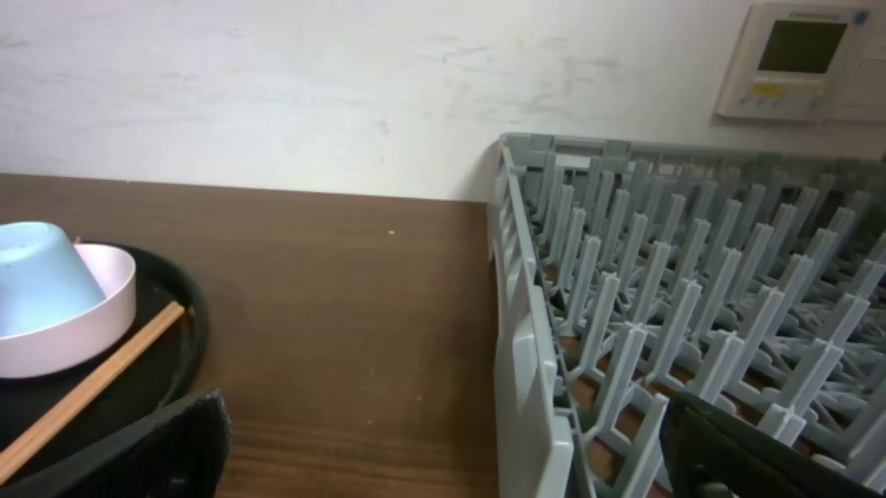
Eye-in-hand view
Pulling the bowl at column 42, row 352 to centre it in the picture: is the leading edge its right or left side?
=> right
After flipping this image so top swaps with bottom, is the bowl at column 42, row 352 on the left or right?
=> left
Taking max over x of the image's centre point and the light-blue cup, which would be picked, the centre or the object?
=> the centre
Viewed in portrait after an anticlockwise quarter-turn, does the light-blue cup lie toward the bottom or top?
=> bottom
